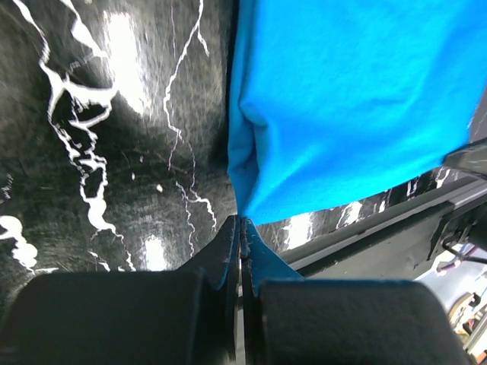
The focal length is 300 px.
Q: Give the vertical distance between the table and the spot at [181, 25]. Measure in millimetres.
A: 0 millimetres
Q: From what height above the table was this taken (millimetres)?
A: 134 millimetres
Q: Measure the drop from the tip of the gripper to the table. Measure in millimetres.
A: 30 millimetres
